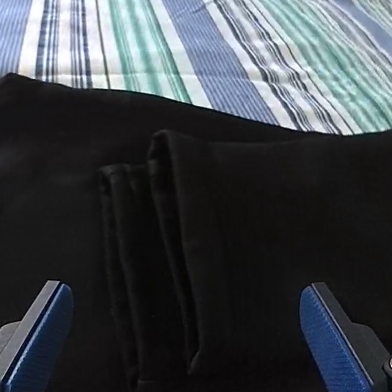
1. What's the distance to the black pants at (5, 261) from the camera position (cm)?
Its depth is about 17.3 centimeters.
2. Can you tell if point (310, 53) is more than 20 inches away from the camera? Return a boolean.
false
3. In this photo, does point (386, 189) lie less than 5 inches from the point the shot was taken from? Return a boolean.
false
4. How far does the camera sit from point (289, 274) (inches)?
It's about 7.5 inches away.
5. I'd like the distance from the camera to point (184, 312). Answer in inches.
6.7 inches or so.
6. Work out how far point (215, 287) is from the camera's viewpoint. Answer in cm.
Depth: 17.2 centimeters.
